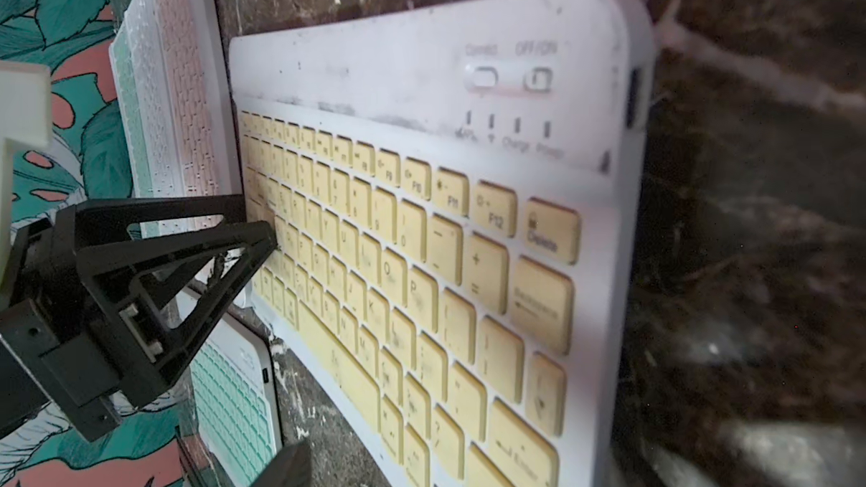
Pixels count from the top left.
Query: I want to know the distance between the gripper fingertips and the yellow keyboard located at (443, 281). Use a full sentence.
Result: Right now, the yellow keyboard located at (443, 281) is 0.037 m from the gripper tips.
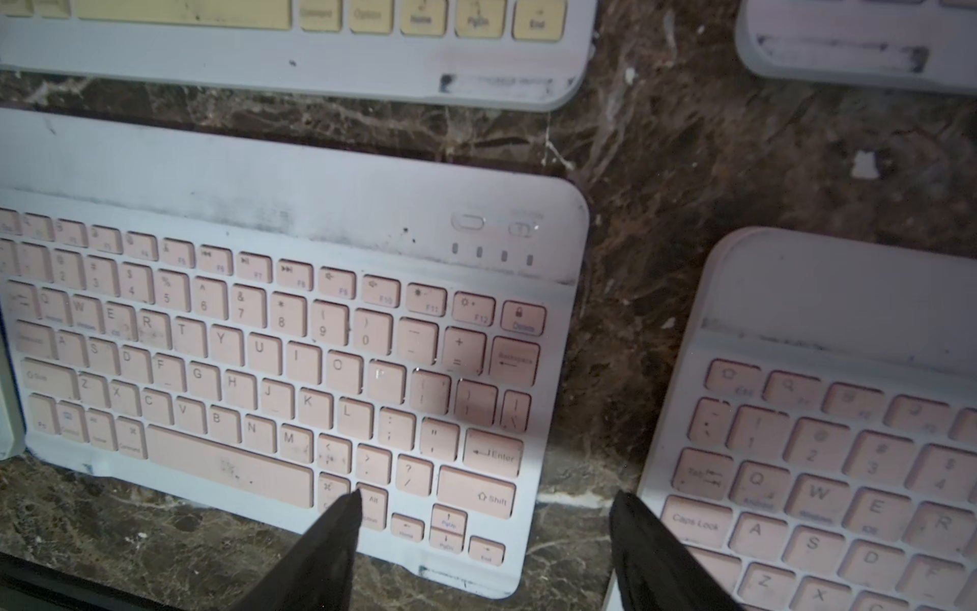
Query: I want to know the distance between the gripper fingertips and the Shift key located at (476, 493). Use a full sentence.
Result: Right now, the Shift key located at (476, 493) is 0.040 m from the gripper tips.
